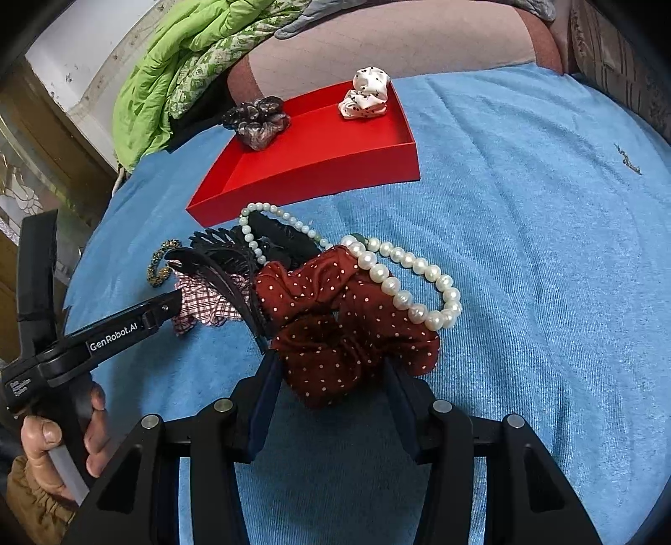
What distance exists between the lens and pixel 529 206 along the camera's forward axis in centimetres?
13.8

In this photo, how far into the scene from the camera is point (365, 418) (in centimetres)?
11.3

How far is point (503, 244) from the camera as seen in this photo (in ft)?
0.440

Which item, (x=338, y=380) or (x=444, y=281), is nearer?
(x=338, y=380)

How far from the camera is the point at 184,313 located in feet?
0.577

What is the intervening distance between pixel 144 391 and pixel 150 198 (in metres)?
0.434

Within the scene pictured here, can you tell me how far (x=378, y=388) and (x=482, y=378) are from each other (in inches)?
2.03

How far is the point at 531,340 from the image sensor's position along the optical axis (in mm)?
99

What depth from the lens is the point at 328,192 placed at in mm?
212

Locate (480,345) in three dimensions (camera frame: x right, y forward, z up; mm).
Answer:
(74, 111, -28)

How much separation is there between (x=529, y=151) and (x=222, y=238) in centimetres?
27.5

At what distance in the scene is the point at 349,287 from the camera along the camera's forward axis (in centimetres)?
12.2

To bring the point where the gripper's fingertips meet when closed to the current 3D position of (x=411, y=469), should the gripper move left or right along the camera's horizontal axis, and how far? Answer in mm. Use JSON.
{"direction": "right", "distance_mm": 35}

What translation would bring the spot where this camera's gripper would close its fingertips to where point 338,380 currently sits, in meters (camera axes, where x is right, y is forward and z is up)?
(0.002, -0.018, -0.005)

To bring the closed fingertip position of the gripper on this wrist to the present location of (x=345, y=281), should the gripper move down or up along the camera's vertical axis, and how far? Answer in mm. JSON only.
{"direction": "up", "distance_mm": 40}

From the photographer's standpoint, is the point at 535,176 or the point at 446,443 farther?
the point at 535,176

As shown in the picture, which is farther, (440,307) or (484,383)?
(440,307)

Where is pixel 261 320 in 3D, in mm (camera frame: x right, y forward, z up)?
(-39, 142, -18)

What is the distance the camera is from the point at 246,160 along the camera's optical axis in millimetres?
314

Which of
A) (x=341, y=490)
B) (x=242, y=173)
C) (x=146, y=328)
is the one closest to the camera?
(x=341, y=490)

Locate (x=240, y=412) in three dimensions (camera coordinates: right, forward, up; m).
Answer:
(-0.030, 0.074, -0.040)

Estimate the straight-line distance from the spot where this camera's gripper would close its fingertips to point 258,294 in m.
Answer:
0.052

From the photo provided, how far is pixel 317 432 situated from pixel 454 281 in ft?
0.363

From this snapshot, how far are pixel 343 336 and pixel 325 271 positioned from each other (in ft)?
0.107

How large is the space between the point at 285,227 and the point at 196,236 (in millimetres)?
71

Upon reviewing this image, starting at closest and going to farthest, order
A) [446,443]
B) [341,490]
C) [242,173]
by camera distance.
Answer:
[446,443] → [341,490] → [242,173]

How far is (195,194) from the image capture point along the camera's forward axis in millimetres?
248
